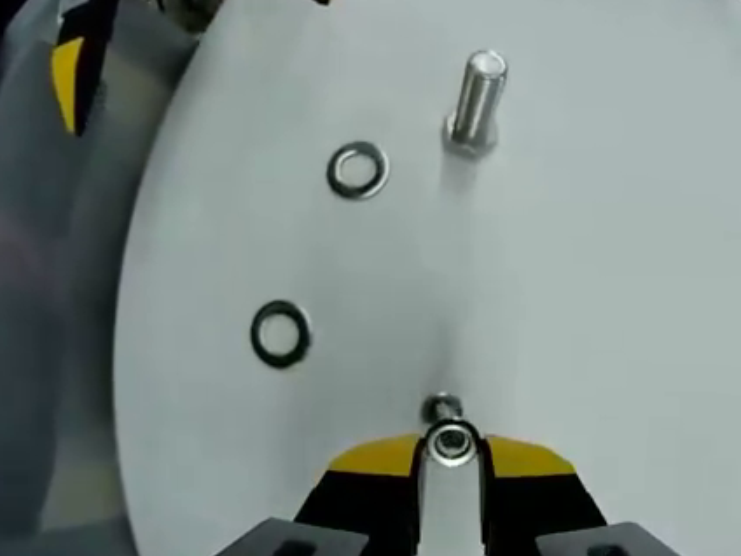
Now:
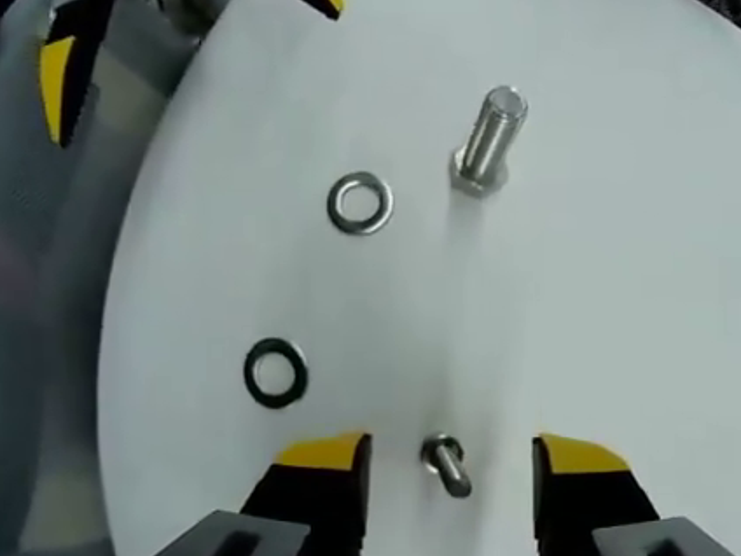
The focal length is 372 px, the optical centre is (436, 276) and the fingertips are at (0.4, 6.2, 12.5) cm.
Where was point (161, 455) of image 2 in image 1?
[175, 422]
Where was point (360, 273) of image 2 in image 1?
[359, 235]
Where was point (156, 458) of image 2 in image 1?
[171, 426]
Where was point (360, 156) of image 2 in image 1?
[357, 127]
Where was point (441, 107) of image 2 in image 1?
[432, 78]
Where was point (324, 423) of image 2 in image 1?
[329, 383]
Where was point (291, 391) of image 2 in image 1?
[296, 351]
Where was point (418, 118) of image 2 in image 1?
[410, 89]
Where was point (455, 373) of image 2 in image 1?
[454, 329]
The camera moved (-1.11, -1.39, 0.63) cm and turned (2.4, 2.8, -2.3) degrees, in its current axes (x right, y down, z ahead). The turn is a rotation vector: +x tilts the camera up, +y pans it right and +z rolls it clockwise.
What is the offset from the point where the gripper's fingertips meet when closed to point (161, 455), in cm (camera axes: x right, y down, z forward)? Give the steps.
Match in image 1: (175, 422)
Lens distortion: too large to triangulate
Estimated depth ~ 15.0 cm
Right of the camera ~ -15.7 cm
Down from the camera ~ 10.2 cm
From the fingertips = (right, down, depth) - fingertips = (-15.7, 10.2, 15.0) - (0.4, 6.2, 12.5) = (-16.1, 4.0, 2.5) cm
Is that point where the fingertips would close? no
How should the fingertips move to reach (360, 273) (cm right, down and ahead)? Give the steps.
Match in image 1: (359, 235)
Lens distortion: small
Without the rotation = (359, 235) rotated by (-2.4, -2.8, 2.3) degrees = (342, 247)
Disparity in y = 247 - 273 = -26 px
Pixels from centre = 247 - 276 = -29 px
Depth = (focal length * move down - pixels from centre * move ahead) / disparity = (372 * (-1.39) - (-29) * 0.63) / (-26) = (-517.08 - (-18.27)) / (-26) = -498.81 / (-26) = 19.2 cm
Right of the camera = (x - centre x) * depth / focal length = (360 - 436) * 19.2 / 372 = -3.9 cm
Down from the camera = (y - centre y) * depth / focal length = (273 - 276) * 19.2 / 372 = -0.2 cm
From the fingertips = (right, down, depth) - fingertips = (-3.9, -0.2, 19.2) - (0.4, 6.2, 12.5) = (-4.3, -6.4, 6.7) cm
Is that point where the fingertips would close? no
